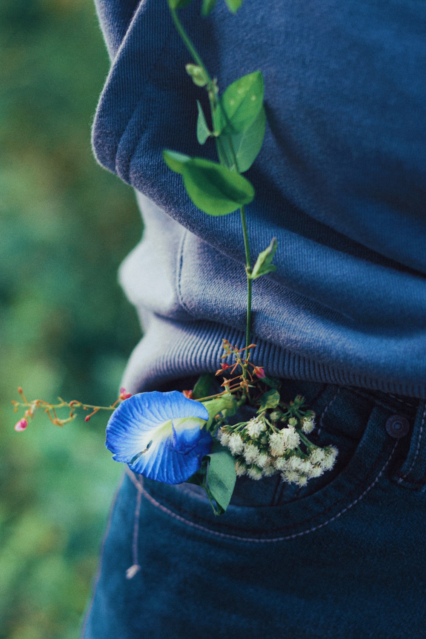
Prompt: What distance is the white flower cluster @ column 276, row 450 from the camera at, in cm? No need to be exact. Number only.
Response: 35

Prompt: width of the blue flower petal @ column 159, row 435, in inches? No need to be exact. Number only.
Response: 2

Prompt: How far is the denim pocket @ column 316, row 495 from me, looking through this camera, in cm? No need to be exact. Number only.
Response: 37

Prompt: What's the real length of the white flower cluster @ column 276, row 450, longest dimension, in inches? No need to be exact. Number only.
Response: 2

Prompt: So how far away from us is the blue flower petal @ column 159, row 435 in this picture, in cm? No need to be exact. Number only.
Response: 34

